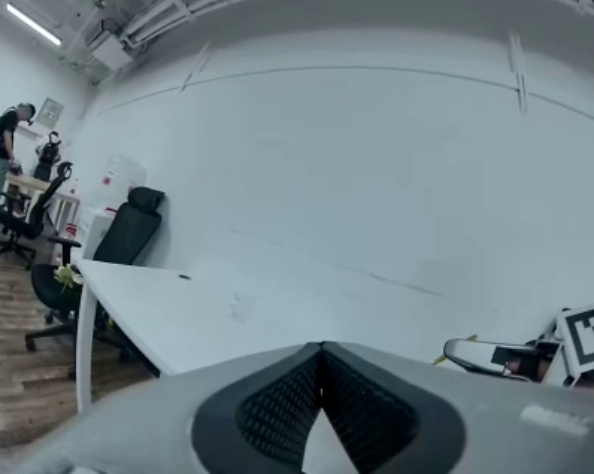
Prompt: Which one's further back, point [249, 291] or point [321, 42]?
a: point [249, 291]
b: point [321, 42]
Response: b

Prompt: Between point [164, 85] and point [144, 173], which is nearer the lens?
a: point [144, 173]
b: point [164, 85]
Response: a

Prompt: Point [290, 295] — depth?
a: 230 mm
b: 994 mm
c: 478 mm
Response: b

Prompt: So how far away from us is point [242, 352] in this picture?
a: 584 mm
b: 319 mm
c: 1069 mm
d: 1955 mm
Response: a

Prompt: Tell me the distance from the viewpoint to point [382, 222].
a: 883 mm
b: 3886 mm
c: 1853 mm
d: 8151 mm
Response: a

